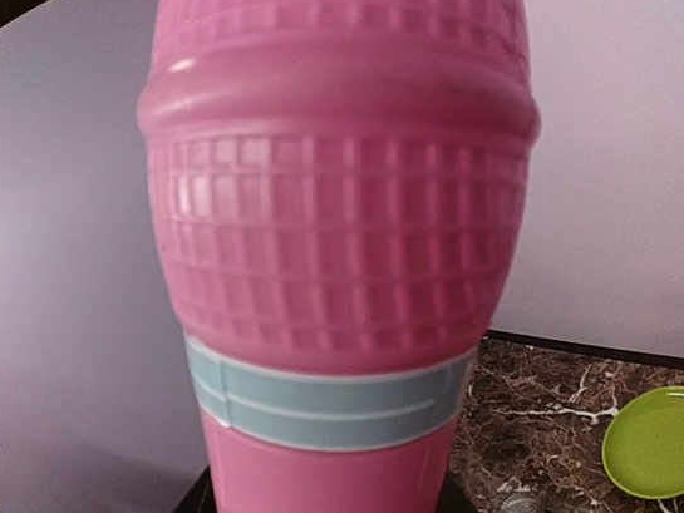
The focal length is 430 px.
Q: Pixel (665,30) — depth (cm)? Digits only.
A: 27.1
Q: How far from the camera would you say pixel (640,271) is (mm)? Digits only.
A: 448
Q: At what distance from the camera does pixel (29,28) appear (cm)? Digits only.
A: 49.6
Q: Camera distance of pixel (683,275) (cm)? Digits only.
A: 39.6
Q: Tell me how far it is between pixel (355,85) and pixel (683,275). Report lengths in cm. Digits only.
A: 53.5
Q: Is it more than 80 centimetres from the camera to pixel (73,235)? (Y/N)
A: N
